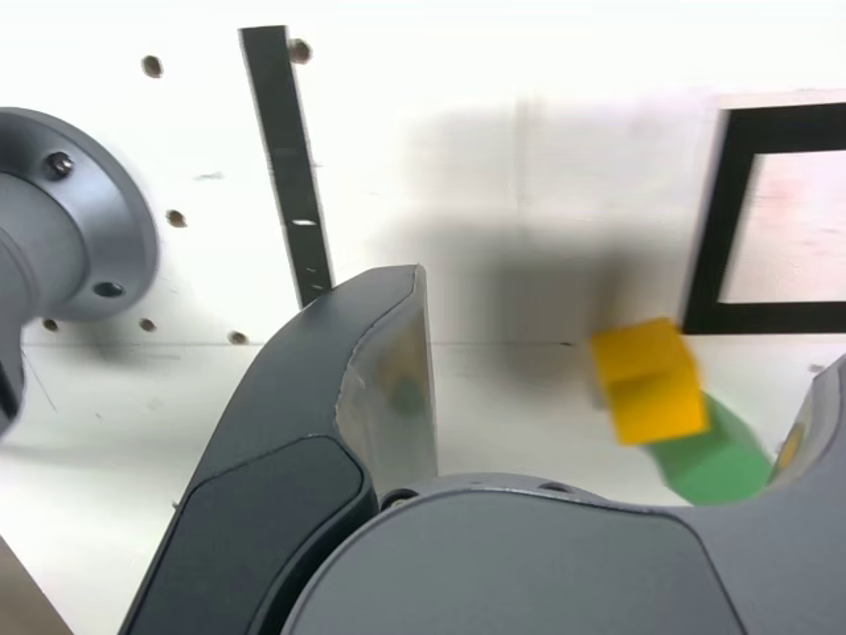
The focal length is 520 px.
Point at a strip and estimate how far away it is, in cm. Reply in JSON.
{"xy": [288, 173], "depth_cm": 23.1}
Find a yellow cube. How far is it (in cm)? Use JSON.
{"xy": [648, 384], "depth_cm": 23.1}
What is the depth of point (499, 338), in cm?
26.6
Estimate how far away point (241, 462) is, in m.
0.073
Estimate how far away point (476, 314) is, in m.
0.260
